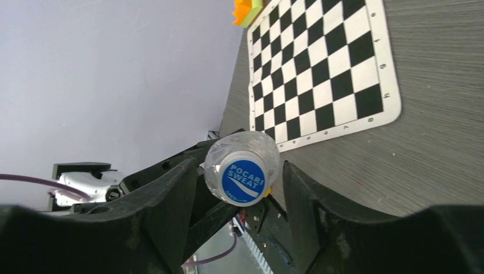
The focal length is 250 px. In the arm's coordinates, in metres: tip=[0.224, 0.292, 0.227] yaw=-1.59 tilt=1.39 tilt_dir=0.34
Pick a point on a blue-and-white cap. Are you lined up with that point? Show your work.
Blue-and-white cap: at (244, 181)
Spot straight below the gripper: (429, 182)
Gap right in the picture ≈ 0.011 m, after correcting for the viewing angle (in raw pixels, the point is left of the landing spot)
Gap up in the picture ≈ -0.011 m
Picture right, in the arm's axes = (cos(yaw), sin(yaw)) = (cos(-1.59), sin(-1.59)) = (-0.019, -1.000)
Picture up, in the arm's axes = (-sin(yaw), cos(yaw)) = (1.000, -0.019)
Move = gap right × picture right + gap up × picture up = 0.011 × (-0.019, -1.000) + (-0.011) × (1.000, -0.019) = (-0.011, -0.011) m
New position = tip + move = (0.224, 0.292) + (-0.011, -0.011) = (0.213, 0.281) m
Distance to move = √((-0.011)² + (-0.011)²) = 0.016 m
Lined up (within 0.02 m)? 0.016 < 0.02, so yes
